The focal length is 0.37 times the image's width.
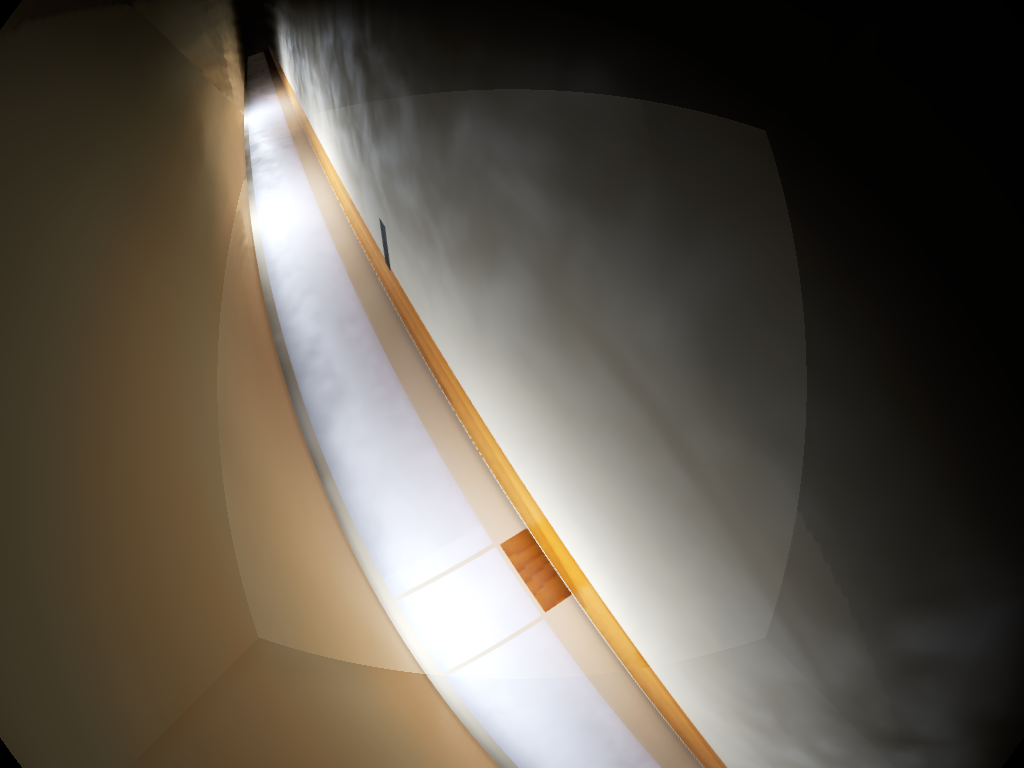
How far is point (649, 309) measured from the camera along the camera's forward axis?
91 millimetres

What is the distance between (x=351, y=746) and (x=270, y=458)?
0.16m

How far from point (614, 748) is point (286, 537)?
322mm

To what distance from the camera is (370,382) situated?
1.141 ft

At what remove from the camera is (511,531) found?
301 mm

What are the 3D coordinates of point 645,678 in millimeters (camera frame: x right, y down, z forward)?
(105, 232, 219)

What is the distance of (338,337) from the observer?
366 mm

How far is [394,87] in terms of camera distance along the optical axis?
0.511 feet

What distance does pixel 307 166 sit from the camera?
1.713 ft

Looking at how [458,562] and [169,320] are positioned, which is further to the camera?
[458,562]

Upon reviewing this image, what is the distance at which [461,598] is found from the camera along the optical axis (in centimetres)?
26.8

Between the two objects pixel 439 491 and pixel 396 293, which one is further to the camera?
pixel 396 293

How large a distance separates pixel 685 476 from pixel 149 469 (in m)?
0.16

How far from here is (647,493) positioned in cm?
12.7

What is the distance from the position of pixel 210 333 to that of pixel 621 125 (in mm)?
214

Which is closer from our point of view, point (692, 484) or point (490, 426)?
point (692, 484)

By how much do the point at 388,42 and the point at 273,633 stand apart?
10.78 inches

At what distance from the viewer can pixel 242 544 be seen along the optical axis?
10.4cm

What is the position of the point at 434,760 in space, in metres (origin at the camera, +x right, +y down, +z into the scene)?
(-0.039, 0.192, 0.119)

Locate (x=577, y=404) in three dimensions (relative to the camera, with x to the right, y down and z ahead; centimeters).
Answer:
(2.6, 0.8, 14.5)

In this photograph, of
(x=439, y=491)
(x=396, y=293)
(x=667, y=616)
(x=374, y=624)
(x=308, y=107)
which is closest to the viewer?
(x=667, y=616)

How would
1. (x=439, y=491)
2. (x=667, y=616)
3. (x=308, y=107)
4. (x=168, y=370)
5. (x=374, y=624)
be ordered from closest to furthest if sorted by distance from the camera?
(x=168, y=370) < (x=667, y=616) < (x=374, y=624) < (x=439, y=491) < (x=308, y=107)

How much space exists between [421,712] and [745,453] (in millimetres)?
227
